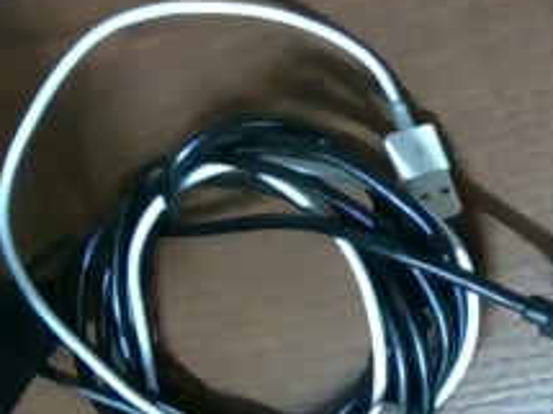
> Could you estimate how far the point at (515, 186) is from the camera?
It's roughly 218 millimetres from the lens.
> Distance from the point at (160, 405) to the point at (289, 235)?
~69 millimetres
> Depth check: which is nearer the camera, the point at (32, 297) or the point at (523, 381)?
The point at (523, 381) is closer to the camera.
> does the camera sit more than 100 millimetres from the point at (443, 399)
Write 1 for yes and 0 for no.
1
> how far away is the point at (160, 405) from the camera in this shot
I'd estimate 272 millimetres.
